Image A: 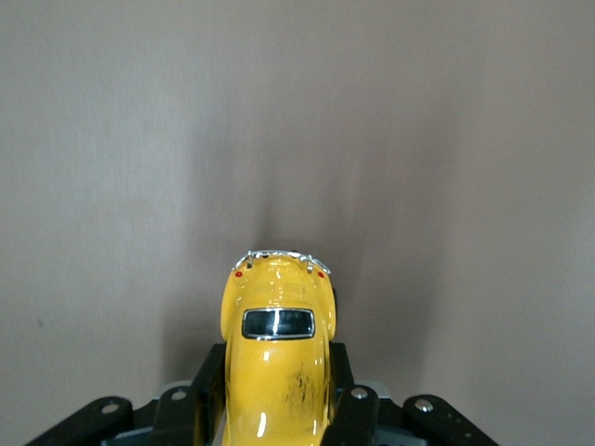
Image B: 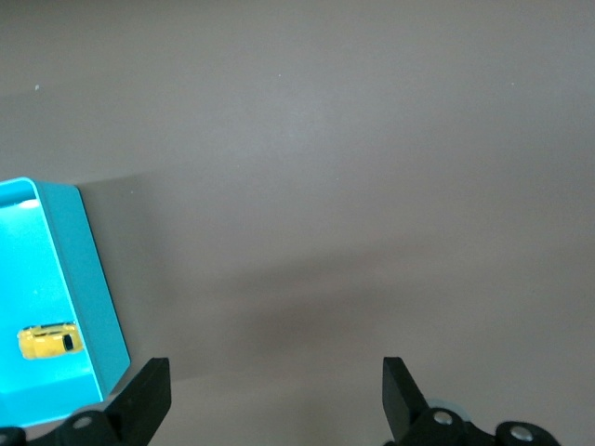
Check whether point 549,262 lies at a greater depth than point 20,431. yes
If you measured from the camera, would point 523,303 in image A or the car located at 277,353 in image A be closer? Looks like the car located at 277,353 in image A.
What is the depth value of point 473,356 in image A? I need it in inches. The camera is 7.2 inches from point 473,356 in image A.
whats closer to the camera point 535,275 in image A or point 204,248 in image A It's point 204,248 in image A.
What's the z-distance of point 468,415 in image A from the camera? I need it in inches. The camera is 7.3 inches from point 468,415 in image A.
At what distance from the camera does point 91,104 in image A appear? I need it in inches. Approximately 5.8 inches.
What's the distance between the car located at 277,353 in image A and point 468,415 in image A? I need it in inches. It's about 5.1 inches.
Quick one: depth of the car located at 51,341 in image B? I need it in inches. Its depth is about 20.8 inches.
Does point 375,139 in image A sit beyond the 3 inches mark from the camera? yes
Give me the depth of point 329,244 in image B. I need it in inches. Somewhere near 21.6 inches.
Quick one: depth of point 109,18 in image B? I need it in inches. 19.8 inches or so.
